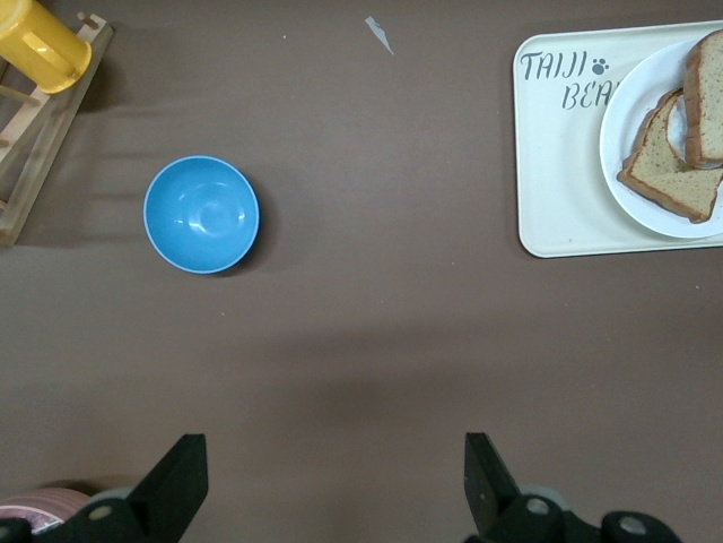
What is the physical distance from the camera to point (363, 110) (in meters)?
0.534

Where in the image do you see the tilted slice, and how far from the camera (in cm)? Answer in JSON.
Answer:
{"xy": [667, 170], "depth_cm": 50.7}

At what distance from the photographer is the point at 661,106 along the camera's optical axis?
1.671ft

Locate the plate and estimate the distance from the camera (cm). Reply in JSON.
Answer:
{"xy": [633, 108], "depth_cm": 52.7}

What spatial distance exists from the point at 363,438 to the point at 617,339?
34.9 cm

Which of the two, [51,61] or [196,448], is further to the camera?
[51,61]

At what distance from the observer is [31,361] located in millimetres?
573

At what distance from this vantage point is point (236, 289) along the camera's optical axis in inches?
21.96

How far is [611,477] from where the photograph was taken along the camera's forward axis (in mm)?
567

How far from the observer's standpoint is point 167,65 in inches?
21.02

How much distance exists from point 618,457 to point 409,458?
27.2cm

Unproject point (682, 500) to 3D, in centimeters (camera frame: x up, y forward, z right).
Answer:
(-29.2, 56.7, 41.5)

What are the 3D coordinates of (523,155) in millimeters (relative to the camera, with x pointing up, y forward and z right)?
(148, 535, 194)

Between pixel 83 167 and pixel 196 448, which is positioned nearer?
pixel 196 448

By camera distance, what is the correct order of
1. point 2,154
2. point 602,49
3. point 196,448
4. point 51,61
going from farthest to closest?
point 602,49 > point 2,154 > point 51,61 > point 196,448

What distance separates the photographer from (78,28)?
1.746 ft

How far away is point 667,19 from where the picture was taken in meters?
0.522

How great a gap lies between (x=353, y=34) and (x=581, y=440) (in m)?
0.587

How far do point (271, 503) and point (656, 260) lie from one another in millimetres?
591
